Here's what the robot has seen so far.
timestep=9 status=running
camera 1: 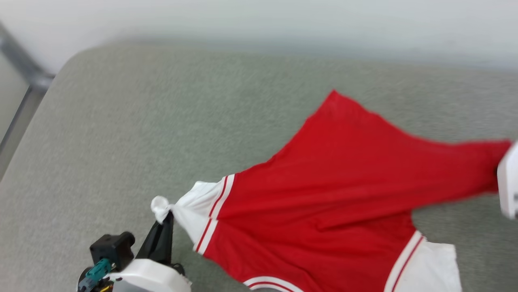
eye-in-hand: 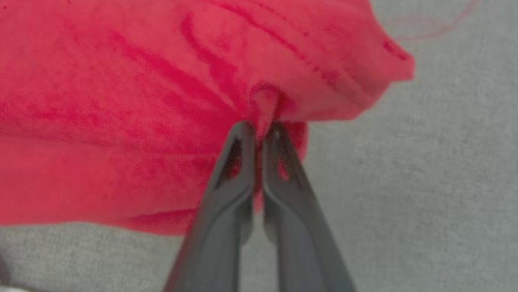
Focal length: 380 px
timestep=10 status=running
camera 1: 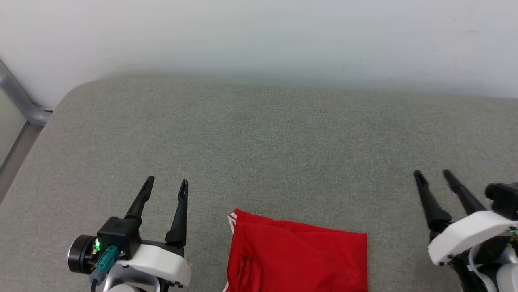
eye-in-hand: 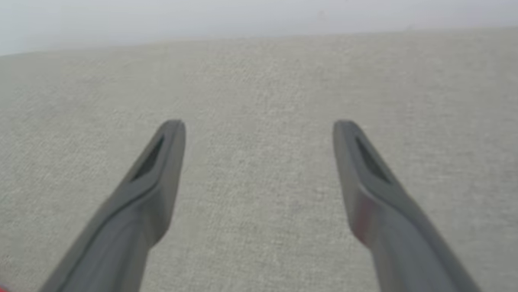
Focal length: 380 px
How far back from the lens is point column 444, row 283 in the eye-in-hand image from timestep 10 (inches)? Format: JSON {"value_in": 2.6}
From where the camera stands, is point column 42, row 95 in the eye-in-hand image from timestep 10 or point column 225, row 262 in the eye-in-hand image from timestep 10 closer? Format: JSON {"value": "point column 225, row 262 in the eye-in-hand image from timestep 10"}
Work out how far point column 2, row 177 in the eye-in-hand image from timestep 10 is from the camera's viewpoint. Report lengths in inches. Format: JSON {"value_in": 13.4}
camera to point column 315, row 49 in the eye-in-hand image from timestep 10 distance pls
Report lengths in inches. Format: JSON {"value_in": 15.7}
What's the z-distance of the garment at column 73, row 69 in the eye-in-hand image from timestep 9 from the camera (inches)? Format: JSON {"value_in": 6.6}
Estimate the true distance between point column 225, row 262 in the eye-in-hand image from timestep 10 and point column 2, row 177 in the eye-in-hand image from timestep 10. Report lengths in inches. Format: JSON {"value_in": 9.5}
